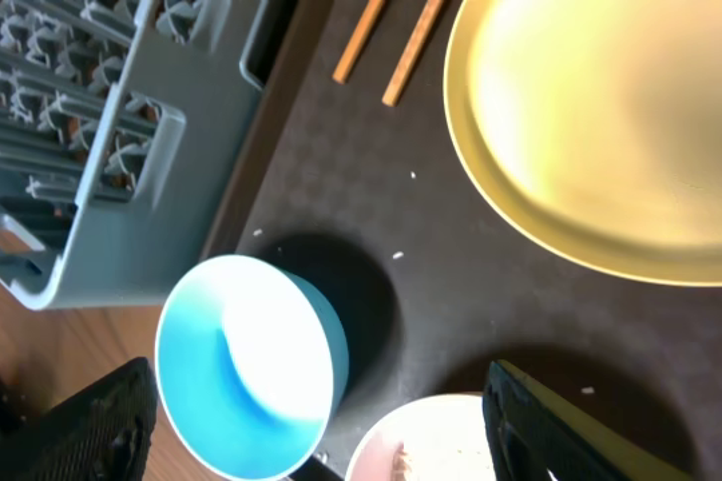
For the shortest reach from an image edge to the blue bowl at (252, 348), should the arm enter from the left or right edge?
Left.
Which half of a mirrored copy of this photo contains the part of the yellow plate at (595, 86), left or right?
Left.
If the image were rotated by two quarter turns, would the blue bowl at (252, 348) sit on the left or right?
Right.
